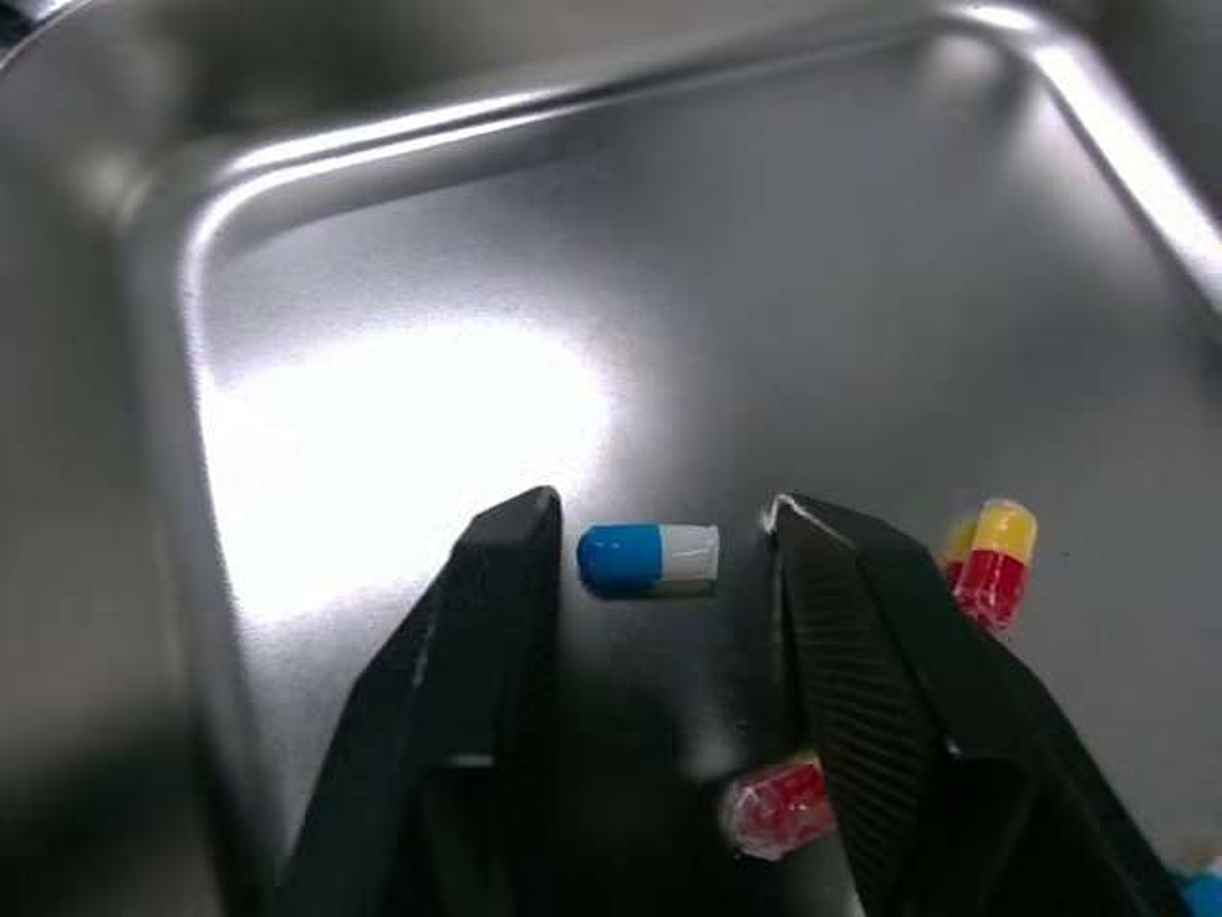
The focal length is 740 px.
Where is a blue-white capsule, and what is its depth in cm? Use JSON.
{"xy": [650, 556], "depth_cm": 9.8}
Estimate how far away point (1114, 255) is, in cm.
12.7
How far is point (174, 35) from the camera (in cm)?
11.3
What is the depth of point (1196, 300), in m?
0.124
